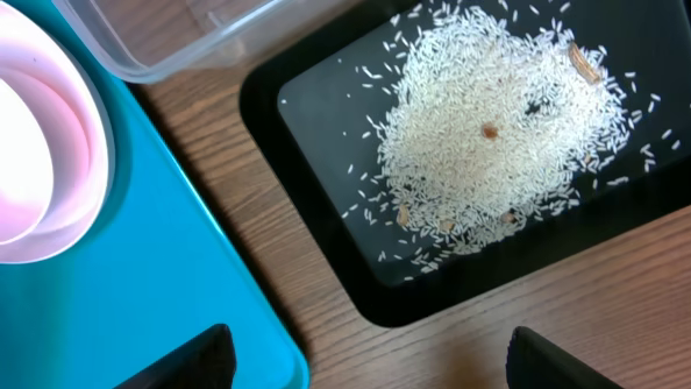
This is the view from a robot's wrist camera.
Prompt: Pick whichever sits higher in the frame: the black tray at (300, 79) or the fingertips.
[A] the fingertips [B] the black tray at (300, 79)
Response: B

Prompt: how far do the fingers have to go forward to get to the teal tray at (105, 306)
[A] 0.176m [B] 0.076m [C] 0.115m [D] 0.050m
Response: A

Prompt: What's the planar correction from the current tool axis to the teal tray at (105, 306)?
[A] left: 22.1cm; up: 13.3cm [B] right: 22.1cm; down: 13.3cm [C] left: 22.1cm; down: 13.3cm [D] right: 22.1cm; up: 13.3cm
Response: C

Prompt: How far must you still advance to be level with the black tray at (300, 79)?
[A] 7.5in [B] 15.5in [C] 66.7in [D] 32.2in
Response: A

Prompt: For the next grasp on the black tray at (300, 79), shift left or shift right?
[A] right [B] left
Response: B

